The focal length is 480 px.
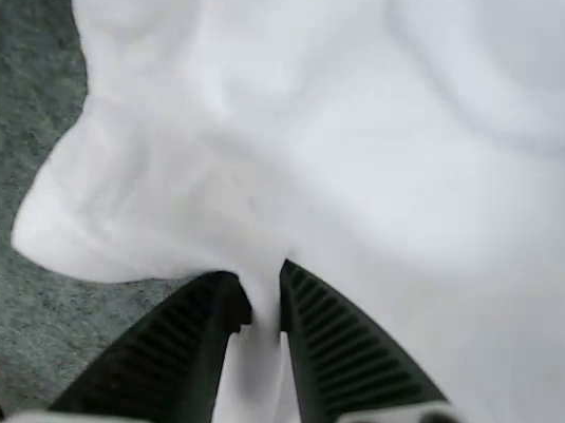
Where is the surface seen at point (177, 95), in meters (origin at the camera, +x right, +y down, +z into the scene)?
(-0.027, -0.030, 0.125)

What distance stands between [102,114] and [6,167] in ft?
0.150

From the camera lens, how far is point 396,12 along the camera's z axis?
111mm

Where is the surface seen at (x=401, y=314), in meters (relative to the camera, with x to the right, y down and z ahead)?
(0.038, 0.033, 0.154)

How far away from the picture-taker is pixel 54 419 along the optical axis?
0.076 meters

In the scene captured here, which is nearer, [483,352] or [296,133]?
[296,133]

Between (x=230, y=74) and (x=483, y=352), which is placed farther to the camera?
(x=483, y=352)

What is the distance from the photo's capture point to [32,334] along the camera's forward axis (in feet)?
0.632

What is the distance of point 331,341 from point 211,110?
6.6 centimetres

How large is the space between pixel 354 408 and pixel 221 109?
0.079 m

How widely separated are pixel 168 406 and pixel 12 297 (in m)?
0.130

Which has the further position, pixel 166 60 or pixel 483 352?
pixel 483 352

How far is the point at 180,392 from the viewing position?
0.086 m

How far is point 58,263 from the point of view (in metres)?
0.156

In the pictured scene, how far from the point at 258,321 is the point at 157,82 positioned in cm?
6.9

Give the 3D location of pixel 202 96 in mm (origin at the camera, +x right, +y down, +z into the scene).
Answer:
(-21, -30, 124)

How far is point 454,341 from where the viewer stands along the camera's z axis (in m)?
0.157

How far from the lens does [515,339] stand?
0.506 feet

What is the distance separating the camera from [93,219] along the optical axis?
0.144 meters

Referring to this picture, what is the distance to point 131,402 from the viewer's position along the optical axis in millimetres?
82
